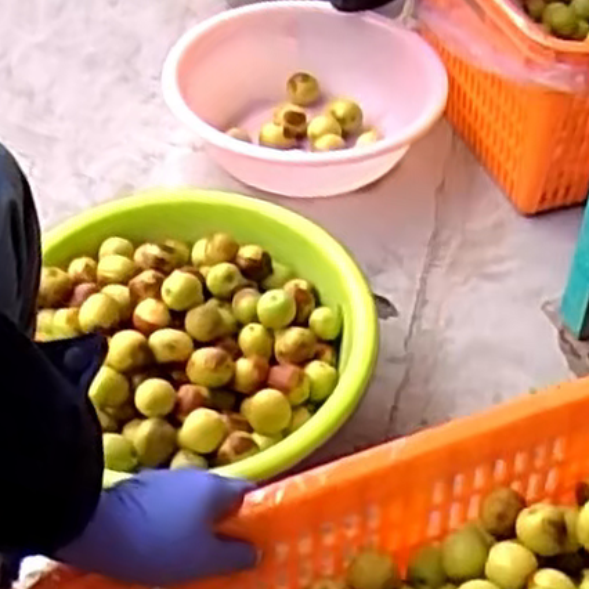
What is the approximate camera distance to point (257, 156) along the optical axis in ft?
3.734

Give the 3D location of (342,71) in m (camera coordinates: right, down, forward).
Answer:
(0.063, -0.295, 1.320)

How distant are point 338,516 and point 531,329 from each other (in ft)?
1.643

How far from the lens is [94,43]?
1403 millimetres

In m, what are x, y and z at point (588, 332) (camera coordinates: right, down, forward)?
(0.270, 0.035, 0.922)

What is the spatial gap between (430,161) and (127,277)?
0.476 meters

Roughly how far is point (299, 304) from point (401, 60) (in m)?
0.480

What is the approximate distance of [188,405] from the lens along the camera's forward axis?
0.867 m

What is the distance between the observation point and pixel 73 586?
0.594 m

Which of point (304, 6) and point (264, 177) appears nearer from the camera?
point (264, 177)

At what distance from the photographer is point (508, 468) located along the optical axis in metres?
0.713

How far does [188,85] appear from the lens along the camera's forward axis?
4.468 feet

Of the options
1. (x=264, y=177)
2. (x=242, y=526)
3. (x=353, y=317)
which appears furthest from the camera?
(x=264, y=177)

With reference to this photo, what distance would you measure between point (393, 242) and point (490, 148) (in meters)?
0.194

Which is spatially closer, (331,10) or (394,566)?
(394,566)

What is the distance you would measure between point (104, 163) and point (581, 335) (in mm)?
636

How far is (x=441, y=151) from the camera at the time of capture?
1.284 metres

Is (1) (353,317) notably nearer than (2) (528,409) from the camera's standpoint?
No

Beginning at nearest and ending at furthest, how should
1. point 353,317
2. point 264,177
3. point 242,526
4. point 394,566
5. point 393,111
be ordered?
1. point 242,526
2. point 394,566
3. point 353,317
4. point 264,177
5. point 393,111

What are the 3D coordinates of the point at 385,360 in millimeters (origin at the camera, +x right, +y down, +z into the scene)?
(94, 68, 1050)

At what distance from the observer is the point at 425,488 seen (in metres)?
0.685

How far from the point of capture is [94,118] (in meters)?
1.310

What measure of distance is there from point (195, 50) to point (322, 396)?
652 millimetres
